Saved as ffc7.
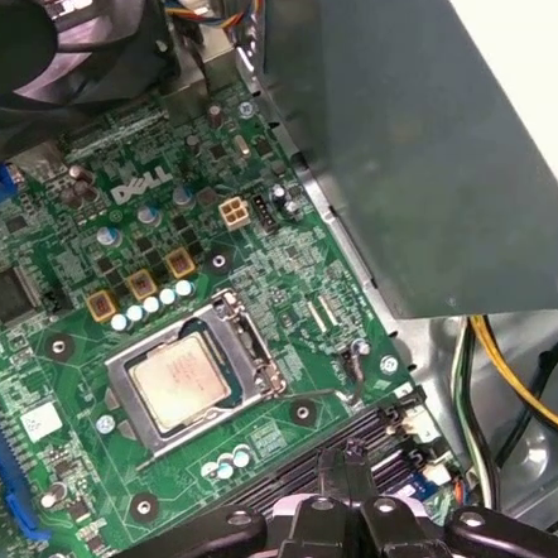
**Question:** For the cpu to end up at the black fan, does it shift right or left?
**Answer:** left

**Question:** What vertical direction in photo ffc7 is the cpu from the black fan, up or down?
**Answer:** down

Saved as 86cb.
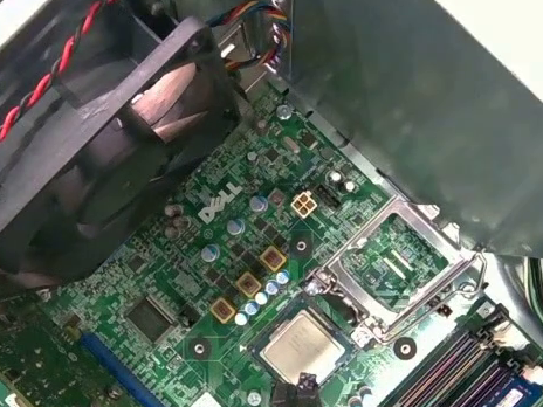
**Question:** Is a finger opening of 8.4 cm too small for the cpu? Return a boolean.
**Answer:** false

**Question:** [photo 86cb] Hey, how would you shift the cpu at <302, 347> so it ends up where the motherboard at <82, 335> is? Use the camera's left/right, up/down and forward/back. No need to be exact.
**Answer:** left: 11 cm, then up: 1 cm, then forward: 0 cm

